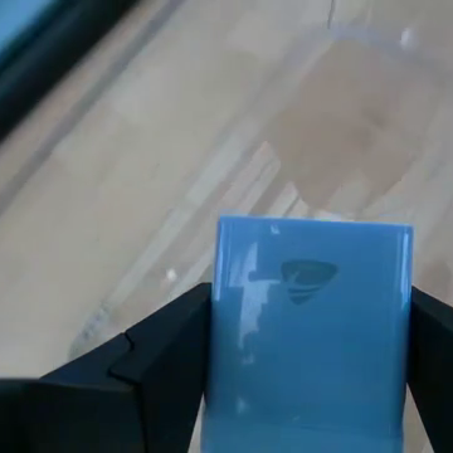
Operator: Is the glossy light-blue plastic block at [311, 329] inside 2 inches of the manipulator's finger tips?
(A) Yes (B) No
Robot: A
